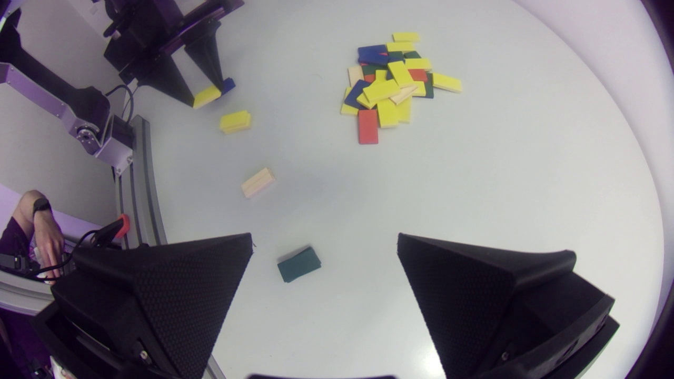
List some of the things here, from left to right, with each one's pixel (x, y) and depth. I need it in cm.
1. dark green block: [306, 261]; 23.2 cm
2. red block: [367, 119]; 27.4 cm
3. red block: [419, 75]; 28.1 cm

